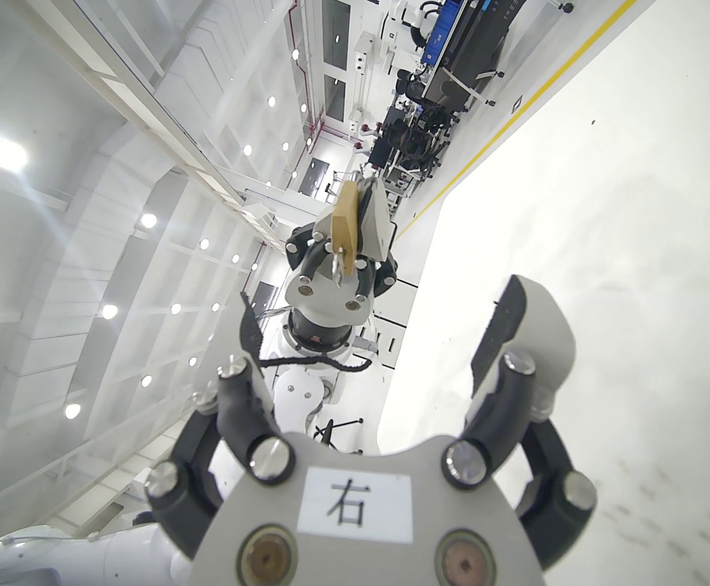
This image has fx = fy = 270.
Tell me the distance from the camera to the spot at pixel (224, 214). Answer in centimetres. Roughly is fine. The spot at pixel (224, 214) is at a depth of 501 cm.
Would you say the spot at pixel (197, 302) sits under 700 cm away from the camera? Yes.
which of the spot at pixel (233, 94) and the spot at pixel (241, 187) does the camera see from farther away Between the spot at pixel (233, 94) and the spot at pixel (241, 187), the one lying at greater depth is the spot at pixel (241, 187).
ok so the spot at pixel (591, 448) and the spot at pixel (226, 47), which one is further away from the camera in this shot Of the spot at pixel (591, 448) and the spot at pixel (226, 47), the more remote from the camera is the spot at pixel (226, 47).
Could you check if the spot at pixel (96, 351) is closer to the camera than 130 cm? No.
The spot at pixel (233, 94) from the spot at pixel (197, 302), distance, in centimetres? Roughly is fine. Measured in 3D, the distance from the spot at pixel (233, 94) to the spot at pixel (197, 302) is 363 cm.
How distant is the spot at pixel (241, 187) from the spot at pixel (224, 214), in centimetres? Roughly is fine. The actual distance between the spot at pixel (224, 214) and the spot at pixel (241, 187) is close to 65 cm.
